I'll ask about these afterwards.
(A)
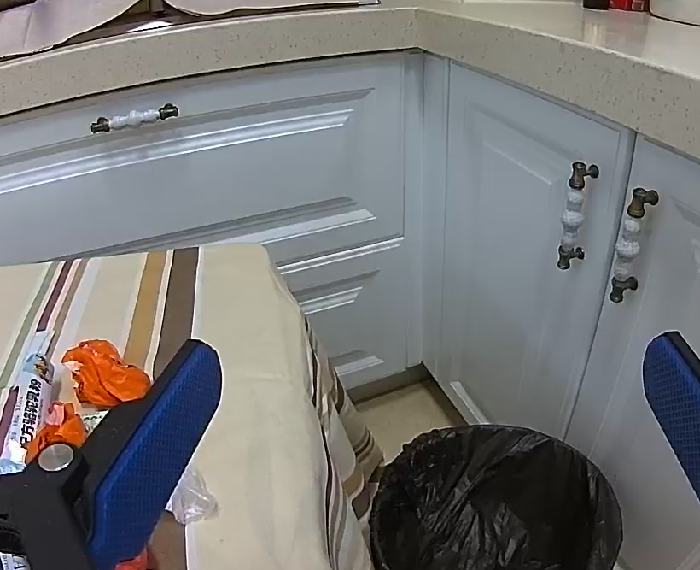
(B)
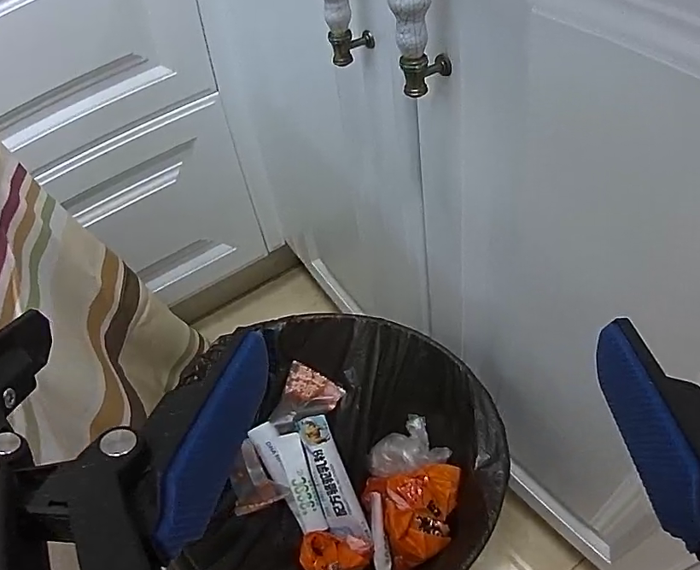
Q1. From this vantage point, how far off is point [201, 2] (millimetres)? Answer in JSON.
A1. {"result_mm": 578}

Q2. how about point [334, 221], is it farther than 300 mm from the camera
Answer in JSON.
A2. {"result": true}

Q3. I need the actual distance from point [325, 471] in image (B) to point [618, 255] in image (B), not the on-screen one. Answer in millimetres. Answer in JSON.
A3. {"result_mm": 296}

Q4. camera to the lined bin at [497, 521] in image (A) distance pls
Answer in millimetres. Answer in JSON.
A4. {"result_mm": 590}

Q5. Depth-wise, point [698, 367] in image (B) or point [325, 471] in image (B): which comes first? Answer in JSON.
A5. {"result": "point [698, 367] in image (B)"}

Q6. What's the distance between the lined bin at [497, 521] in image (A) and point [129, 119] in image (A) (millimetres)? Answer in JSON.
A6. {"result_mm": 674}

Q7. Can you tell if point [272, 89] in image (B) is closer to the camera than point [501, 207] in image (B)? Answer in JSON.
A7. {"result": false}

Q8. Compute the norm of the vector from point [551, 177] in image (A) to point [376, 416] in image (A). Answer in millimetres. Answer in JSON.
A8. {"result_mm": 705}

